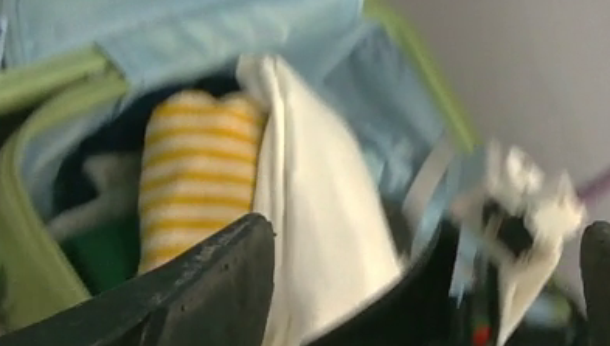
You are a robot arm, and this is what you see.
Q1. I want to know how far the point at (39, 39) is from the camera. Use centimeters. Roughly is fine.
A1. 43 cm from the camera.

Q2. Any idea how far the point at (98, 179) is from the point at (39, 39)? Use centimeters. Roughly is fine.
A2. Around 10 cm, point to point.

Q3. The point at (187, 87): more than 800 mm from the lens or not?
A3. nope

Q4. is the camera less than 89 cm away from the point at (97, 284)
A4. yep

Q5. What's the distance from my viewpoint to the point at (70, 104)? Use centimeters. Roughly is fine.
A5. It's 42 cm away.

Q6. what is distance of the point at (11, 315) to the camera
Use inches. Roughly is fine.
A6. About 18 in.

